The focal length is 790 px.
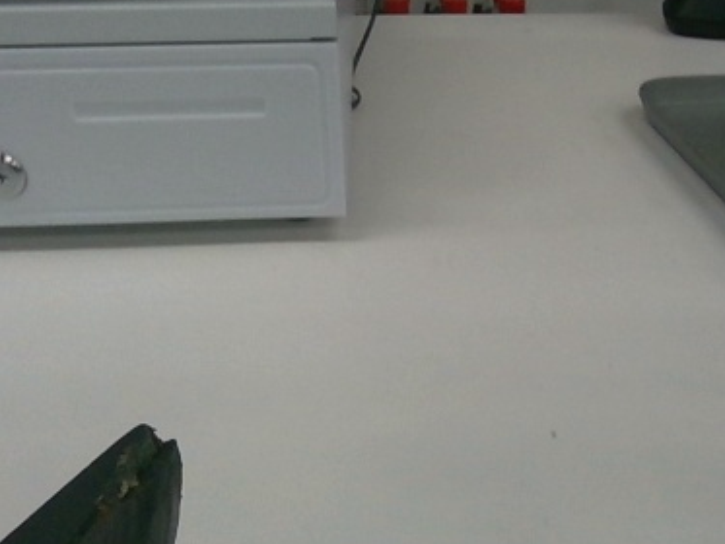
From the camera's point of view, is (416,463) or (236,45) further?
(236,45)

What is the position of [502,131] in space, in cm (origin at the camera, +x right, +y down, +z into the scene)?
(8.8, -9.0, 49.2)

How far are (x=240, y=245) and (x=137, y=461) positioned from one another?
0.281 metres

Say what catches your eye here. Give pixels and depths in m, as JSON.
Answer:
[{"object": "white cash register", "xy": [55, 18], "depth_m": 0.316}]

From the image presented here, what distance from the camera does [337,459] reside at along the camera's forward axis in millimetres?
246

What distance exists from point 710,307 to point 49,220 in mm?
290

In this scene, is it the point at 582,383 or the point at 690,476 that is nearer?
the point at 690,476

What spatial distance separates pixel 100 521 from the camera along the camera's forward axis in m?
0.082

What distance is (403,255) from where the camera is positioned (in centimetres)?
35.9

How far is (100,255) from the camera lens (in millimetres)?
363

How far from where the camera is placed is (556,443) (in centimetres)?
24.9

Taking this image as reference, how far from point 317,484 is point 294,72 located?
6.86 inches

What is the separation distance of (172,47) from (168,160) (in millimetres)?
49

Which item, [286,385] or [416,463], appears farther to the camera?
[286,385]

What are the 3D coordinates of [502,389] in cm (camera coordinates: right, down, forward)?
(4.9, 4.1, 27.4)

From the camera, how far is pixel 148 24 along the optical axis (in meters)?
0.318

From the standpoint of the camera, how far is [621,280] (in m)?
0.335

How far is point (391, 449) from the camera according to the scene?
0.250m
